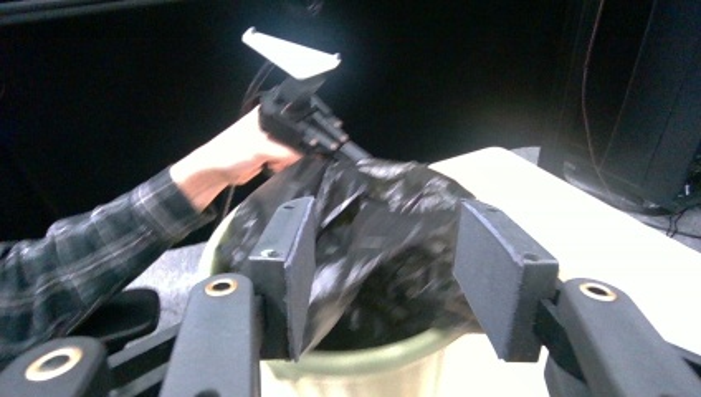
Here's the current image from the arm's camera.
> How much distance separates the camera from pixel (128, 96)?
1.01 m
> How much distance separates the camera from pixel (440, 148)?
1.42 m
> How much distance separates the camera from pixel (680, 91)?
1.27 m
